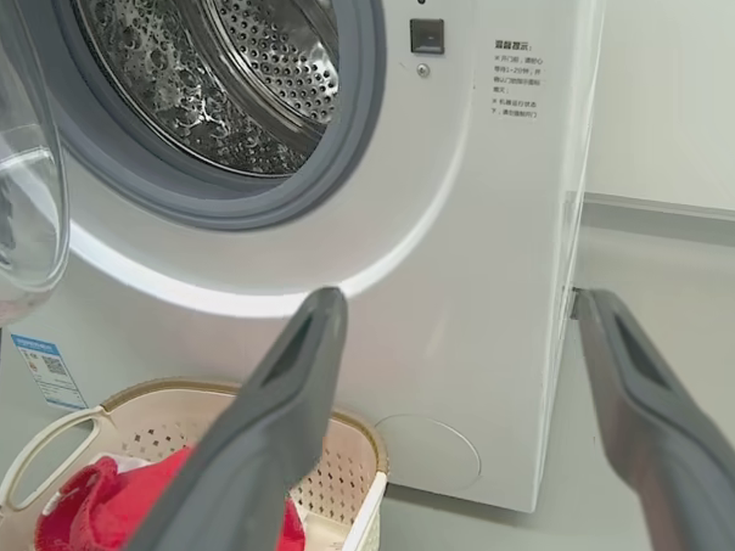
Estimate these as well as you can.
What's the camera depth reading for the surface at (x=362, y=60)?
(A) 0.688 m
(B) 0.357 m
(B)

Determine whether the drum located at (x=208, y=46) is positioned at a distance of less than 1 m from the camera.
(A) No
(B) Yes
(B)

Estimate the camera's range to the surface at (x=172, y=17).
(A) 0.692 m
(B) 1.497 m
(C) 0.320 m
(A)

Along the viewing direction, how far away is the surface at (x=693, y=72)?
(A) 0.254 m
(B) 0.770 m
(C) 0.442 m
(B)

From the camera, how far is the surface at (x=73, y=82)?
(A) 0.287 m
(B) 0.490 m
(B)

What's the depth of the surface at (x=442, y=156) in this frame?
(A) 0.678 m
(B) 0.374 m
(B)

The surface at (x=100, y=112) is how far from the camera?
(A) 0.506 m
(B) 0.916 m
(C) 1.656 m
(A)

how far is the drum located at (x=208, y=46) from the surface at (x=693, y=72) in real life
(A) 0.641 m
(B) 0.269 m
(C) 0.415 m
(A)

